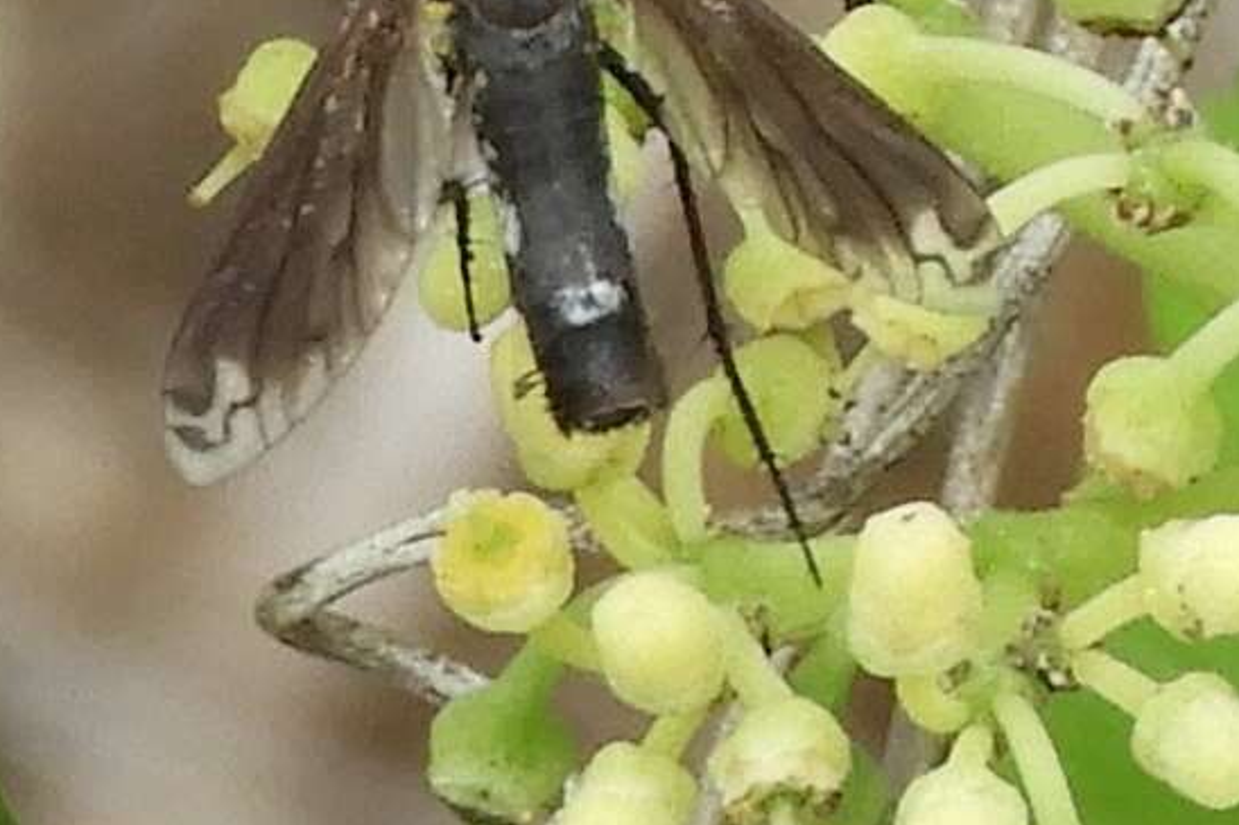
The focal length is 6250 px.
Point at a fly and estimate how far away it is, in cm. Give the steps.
Position in the image: (532, 123)
Edges: (172, 346), (799, 30)
Span in the image = √((799 - 172)² + (346 - 30)²) = 702 px
Physical span ≈ 1.5 cm
Depth = focal length × physical span / span in the image = 6250 × 1.5 / 702 = 13.4 cm
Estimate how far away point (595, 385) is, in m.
0.131
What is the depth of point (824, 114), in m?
0.132
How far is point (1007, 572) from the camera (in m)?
0.126
